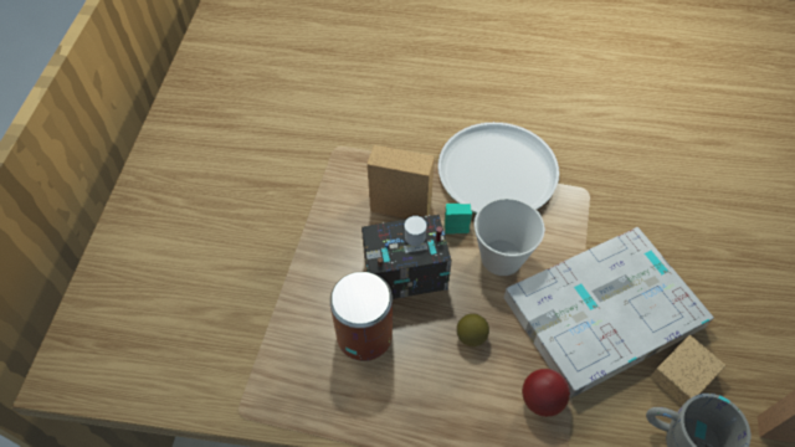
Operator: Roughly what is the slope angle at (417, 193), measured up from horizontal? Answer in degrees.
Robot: 90
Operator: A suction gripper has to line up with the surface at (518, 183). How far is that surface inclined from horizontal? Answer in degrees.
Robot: 0
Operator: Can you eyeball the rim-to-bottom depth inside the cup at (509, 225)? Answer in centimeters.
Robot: 8
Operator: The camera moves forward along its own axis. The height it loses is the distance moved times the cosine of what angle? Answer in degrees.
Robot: 34
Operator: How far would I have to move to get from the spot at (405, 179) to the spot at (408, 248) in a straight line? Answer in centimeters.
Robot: 10
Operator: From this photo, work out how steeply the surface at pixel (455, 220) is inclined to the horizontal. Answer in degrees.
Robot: 89
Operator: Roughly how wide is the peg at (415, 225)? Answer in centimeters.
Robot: 3
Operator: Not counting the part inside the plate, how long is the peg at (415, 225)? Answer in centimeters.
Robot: 3
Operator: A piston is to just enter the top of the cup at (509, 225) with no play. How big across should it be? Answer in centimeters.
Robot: 9
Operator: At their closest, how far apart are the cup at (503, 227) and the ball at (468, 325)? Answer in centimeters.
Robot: 7
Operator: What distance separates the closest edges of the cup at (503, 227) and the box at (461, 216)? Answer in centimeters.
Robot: 2
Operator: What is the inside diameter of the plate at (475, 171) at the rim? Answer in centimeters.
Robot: 17
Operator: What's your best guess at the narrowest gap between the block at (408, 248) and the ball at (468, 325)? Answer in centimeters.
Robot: 5
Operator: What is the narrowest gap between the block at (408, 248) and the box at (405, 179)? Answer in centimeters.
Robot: 4
